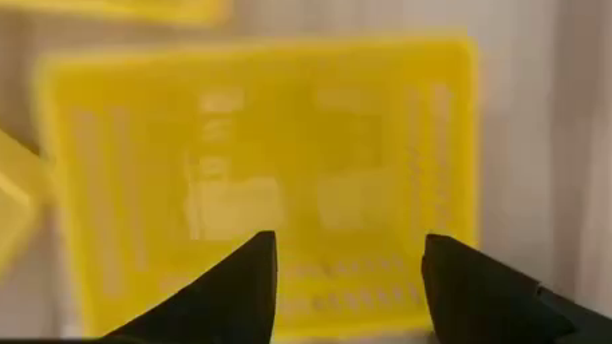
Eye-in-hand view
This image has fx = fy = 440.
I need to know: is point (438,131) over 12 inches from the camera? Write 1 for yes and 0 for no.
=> 0
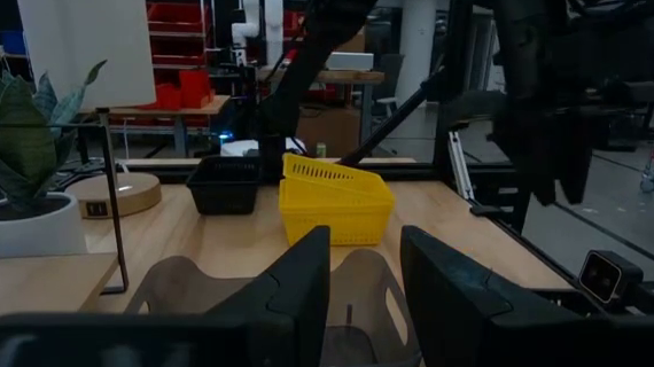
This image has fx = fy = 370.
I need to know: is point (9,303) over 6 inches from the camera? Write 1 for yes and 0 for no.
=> 1
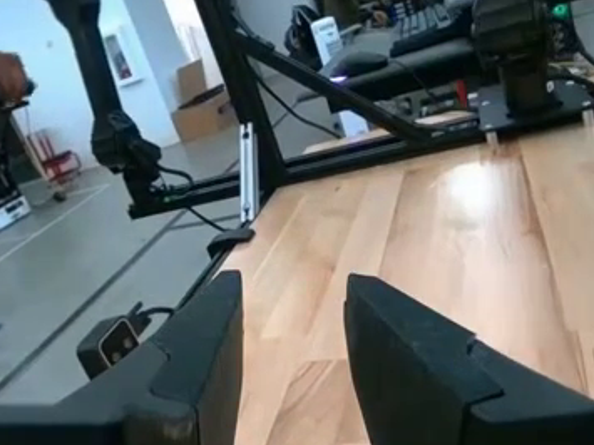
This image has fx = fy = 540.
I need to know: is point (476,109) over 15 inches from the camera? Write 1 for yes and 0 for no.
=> 1
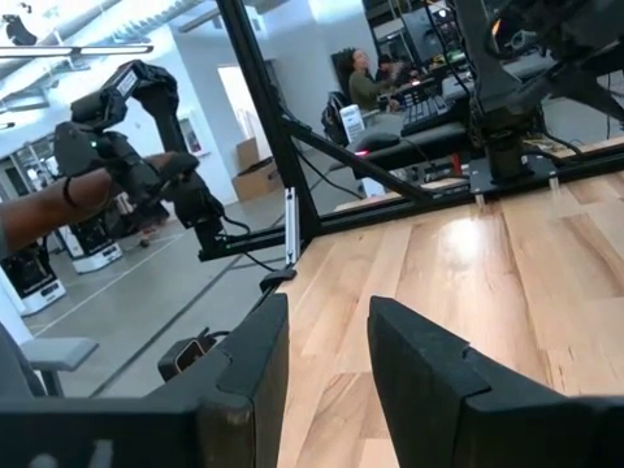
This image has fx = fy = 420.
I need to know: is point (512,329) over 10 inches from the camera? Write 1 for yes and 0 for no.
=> 1
